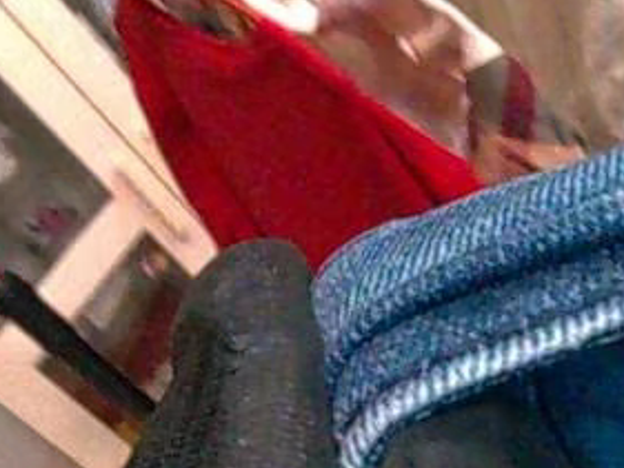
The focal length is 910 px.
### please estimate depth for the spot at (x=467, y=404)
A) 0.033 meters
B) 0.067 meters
B) 0.067 meters

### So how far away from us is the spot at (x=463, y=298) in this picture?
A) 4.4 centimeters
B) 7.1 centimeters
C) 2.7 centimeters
B) 7.1 centimeters

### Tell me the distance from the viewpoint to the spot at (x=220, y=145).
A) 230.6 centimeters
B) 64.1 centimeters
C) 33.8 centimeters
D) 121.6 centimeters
B) 64.1 centimeters

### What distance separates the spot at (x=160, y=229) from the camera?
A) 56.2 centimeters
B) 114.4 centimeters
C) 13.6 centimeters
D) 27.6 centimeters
B) 114.4 centimeters

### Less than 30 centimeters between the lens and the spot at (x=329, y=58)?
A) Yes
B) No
B) No

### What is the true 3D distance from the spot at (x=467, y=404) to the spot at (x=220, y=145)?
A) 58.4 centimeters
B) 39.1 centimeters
A) 58.4 centimeters

